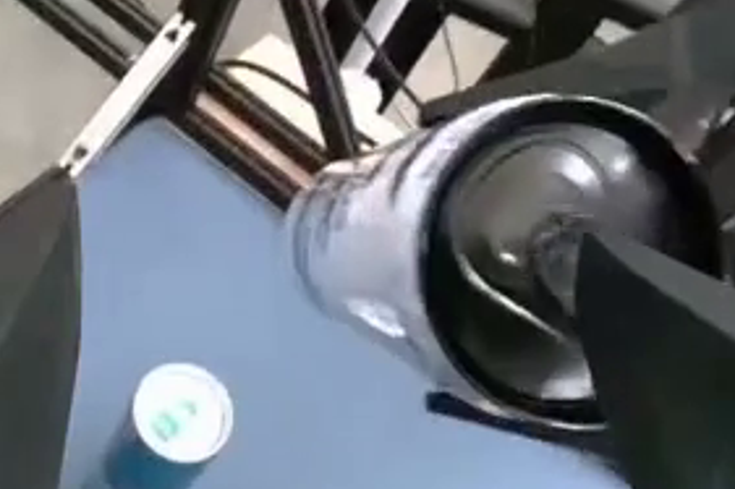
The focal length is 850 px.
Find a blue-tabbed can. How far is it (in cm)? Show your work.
Position in the image: (176, 427)
Endpoints: (119, 433), (198, 474)
Apparent size = √((198 - 119)² + (474 - 433)²) = 89 px
Actual size ≈ 4.4 cm
Distance from the camera = focal length · actual size / apparent size = 850 · 4.4 / 89 = 42.0 cm
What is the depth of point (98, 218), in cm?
64.4
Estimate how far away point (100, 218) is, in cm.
64.5
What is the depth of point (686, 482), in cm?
8.7
